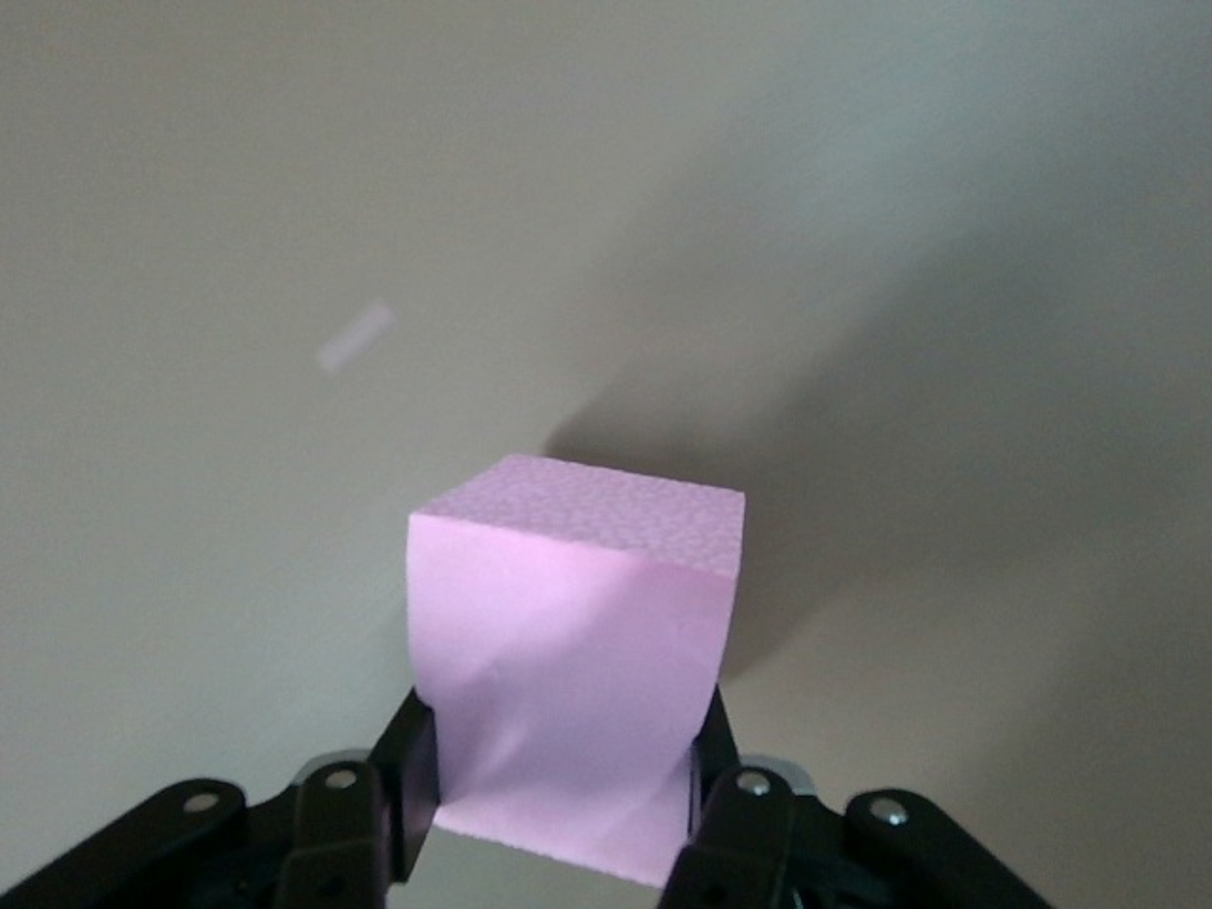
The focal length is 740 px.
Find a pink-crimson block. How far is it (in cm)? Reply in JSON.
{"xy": [574, 586], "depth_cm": 12.7}
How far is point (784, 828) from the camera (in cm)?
10.5
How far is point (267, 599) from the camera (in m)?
0.214
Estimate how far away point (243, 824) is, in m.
0.108
